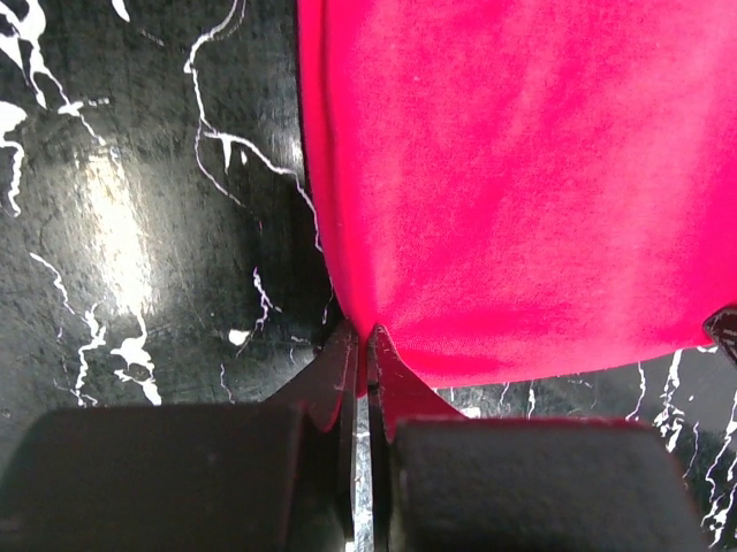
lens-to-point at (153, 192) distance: 0.123 m
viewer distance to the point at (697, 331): 0.190 m
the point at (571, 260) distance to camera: 0.158 m
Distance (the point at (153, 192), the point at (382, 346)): 0.076 m
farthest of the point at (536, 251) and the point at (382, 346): The point at (536, 251)
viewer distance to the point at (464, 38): 0.127 m
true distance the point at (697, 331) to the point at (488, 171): 0.127 m
